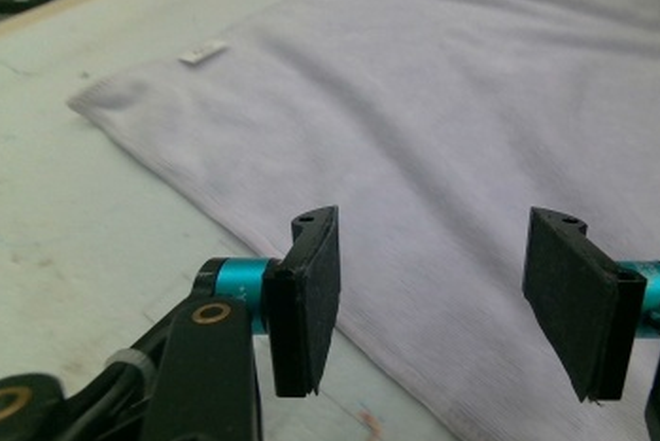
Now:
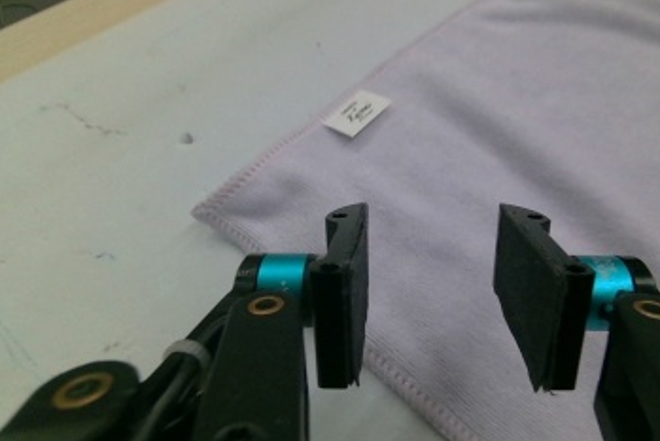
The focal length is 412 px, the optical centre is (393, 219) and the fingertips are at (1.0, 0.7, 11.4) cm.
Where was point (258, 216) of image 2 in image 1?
[116, 108]
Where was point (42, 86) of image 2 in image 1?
out of view
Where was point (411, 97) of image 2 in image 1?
[252, 44]
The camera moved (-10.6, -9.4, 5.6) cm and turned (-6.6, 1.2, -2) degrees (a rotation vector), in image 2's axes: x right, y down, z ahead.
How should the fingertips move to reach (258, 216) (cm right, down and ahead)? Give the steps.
Match in image 1: (116, 108)
Lens distortion: small
Without the rotation = (116, 108) rotated by (6.6, -1.2, 2) degrees = (97, 43)
Parallax in y = 43 − 216 = -173 px
Pixels from centre = 43 − 219 = -176 px
Depth = (focal length × move down − pixels from centre × move ahead) ÷ parallax = (412 × (-9.4) − (-176) × 5.6) ÷ (-173) = (-3872.8 − (-985.6)) ÷ (-173) = -2887.2 ÷ (-173) = 16.7 cm
Right of the camera = (x − centre x) × depth ÷ focal length = (258 − 393) × 16.7 ÷ 412 = -5.5 cm
Down from the camera = (y − centre y) × depth ÷ focal length = (216 − 219) × 16.7 ÷ 412 = -0.1 cm
From the fingertips = (right, down, depth) − fingertips = (-5.5, -0.1, 16.7) − (1.0, 0.7, 11.4) = (-6.5, -0.8, 5.3) cm
Would the fingertips close on that exact spot? no
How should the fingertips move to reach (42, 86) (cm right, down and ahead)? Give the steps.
Match in image 1: out of view, so can't triangulate
Depth by eye ≈ 19.1 cm
Right of the camera ≈ -16.5 cm
Down from the camera ≈ -6.3 cm
From the fingertips = (right, down, depth) − fingertips = (-16.5, -6.3, 19.1) − (1.0, 0.7, 11.4) = (-17.5, -7.0, 7.7) cm
Would the fingertips close on that exact spot? no
